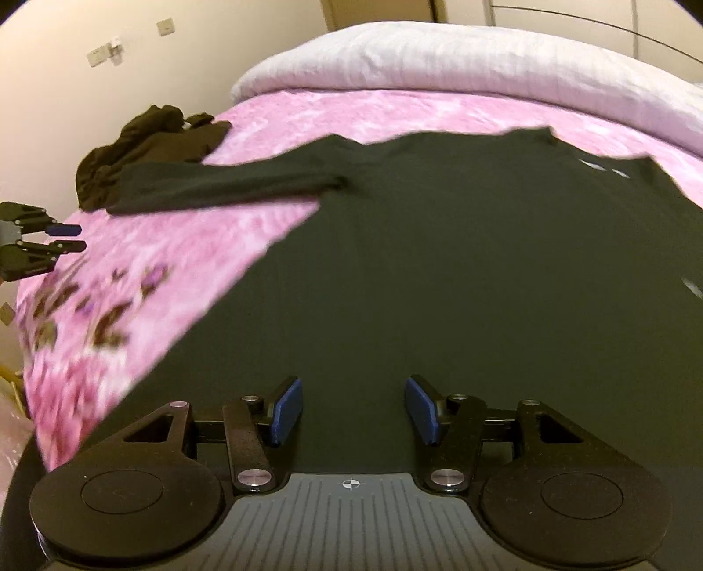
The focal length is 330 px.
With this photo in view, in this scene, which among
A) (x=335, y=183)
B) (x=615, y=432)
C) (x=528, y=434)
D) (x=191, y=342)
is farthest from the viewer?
(x=335, y=183)

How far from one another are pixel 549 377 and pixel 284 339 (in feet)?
0.465

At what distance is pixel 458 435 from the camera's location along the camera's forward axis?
0.073 m

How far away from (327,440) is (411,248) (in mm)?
130

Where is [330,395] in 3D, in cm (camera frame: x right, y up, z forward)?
(-1.3, -4.2, 15.2)

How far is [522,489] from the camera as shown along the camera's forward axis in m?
0.049

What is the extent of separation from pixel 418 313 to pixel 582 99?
522mm

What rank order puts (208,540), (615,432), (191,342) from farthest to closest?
1. (191,342)
2. (615,432)
3. (208,540)

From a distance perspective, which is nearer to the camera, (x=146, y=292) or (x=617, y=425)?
(x=617, y=425)

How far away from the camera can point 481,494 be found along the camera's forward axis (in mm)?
51

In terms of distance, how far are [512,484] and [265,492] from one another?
48 millimetres

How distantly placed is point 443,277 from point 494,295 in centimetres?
3.2

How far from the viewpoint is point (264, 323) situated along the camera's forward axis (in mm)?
186

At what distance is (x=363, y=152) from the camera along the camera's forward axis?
0.308 meters

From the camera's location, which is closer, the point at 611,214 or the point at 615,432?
the point at 615,432

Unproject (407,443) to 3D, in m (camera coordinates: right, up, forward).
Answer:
(0.022, -0.059, 0.132)

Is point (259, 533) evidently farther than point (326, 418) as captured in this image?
No

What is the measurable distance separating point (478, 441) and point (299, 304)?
14.2cm

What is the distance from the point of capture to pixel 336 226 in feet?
0.767

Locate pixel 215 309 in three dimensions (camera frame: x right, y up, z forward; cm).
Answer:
(-9.3, -0.1, 20.0)

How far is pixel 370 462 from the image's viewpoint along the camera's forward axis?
0.422ft

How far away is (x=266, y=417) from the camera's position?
0.292 feet

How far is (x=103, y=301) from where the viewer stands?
22.7cm
